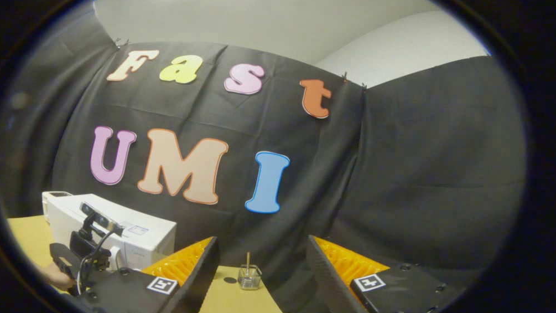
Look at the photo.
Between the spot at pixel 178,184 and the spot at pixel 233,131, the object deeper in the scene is the spot at pixel 233,131.
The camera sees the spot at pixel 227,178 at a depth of 728 mm.
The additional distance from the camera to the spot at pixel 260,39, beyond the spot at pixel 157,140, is 964 mm.
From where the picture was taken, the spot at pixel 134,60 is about 631 mm away.
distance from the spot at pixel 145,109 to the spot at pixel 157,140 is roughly 199 mm
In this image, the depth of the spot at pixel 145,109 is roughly 633 mm.
